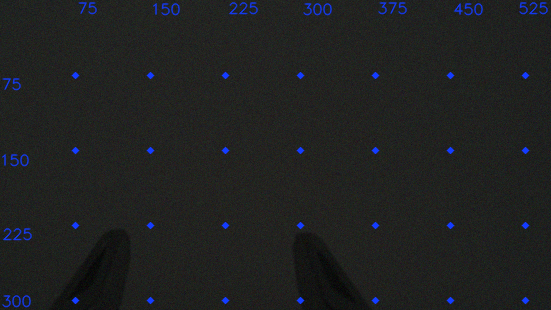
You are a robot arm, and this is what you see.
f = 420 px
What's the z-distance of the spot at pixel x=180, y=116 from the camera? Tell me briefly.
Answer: Depth: 60 cm.
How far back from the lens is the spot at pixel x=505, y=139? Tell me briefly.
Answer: It's 61 cm away.
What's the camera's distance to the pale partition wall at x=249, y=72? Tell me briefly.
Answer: 59 cm from the camera.
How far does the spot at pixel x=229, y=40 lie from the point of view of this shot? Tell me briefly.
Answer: About 59 cm.
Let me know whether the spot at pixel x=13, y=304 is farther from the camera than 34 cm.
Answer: Yes
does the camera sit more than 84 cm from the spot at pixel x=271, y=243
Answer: No
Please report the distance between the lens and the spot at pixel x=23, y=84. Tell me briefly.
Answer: 59 cm or so.
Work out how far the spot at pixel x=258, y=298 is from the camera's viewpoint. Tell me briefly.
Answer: About 64 cm from the camera.
